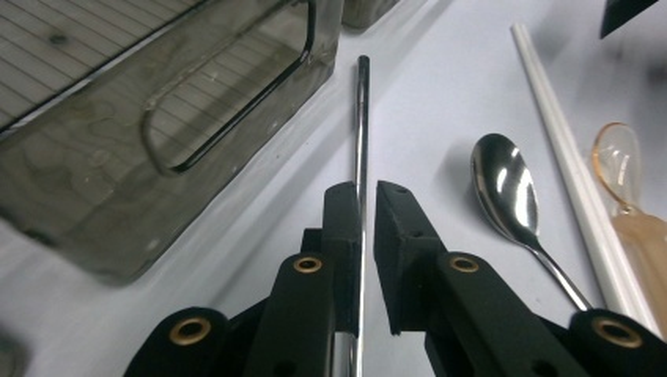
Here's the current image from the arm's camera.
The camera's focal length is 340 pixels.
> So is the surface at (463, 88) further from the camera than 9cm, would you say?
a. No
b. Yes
b
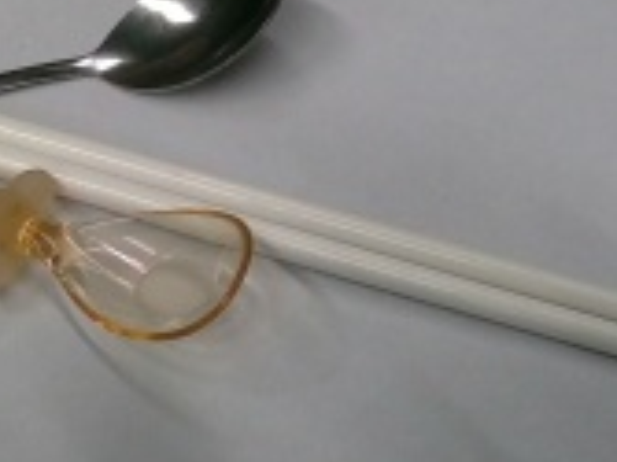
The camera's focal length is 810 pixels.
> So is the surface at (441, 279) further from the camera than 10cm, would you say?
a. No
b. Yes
b
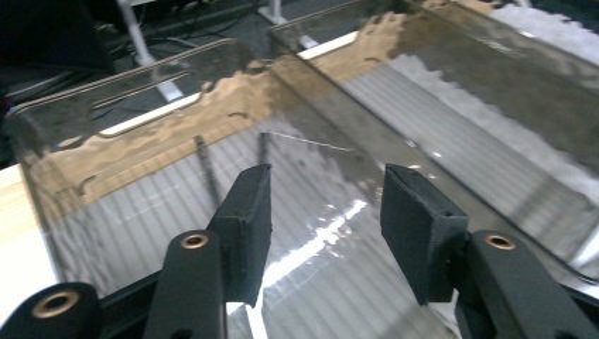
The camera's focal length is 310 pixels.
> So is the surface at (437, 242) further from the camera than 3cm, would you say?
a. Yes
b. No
a
